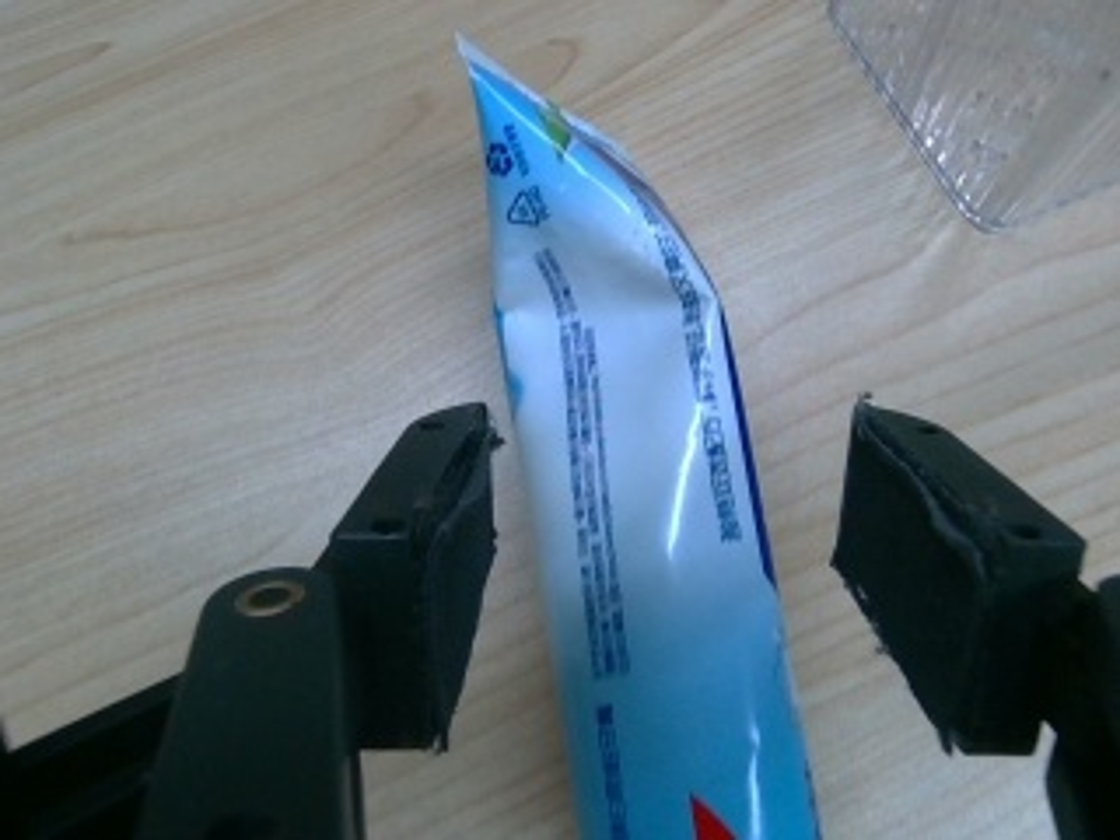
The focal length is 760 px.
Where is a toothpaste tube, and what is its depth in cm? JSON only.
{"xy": [624, 386], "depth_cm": 13.9}
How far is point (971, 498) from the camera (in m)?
0.076
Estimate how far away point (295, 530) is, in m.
0.164
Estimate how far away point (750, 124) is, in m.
0.192
